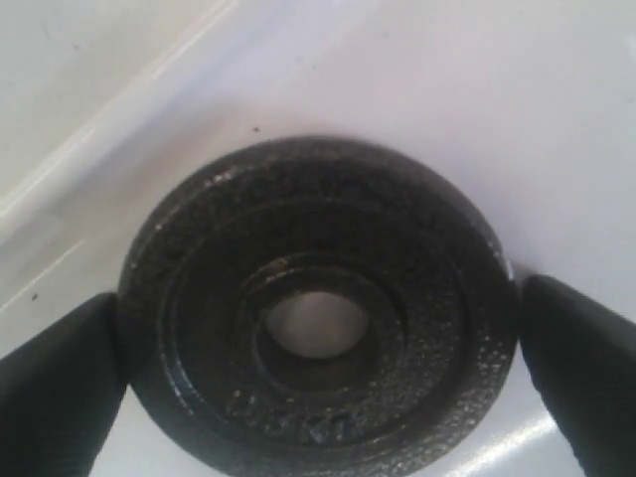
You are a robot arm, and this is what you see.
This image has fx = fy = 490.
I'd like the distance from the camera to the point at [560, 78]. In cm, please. ~10.1 cm
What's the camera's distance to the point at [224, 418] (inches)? ~4.2 in
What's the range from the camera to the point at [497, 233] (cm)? ~11.1 cm
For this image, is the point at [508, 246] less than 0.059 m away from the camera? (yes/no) no
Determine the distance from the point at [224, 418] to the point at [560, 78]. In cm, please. ~10.1 cm
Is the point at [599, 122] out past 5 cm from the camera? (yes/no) yes
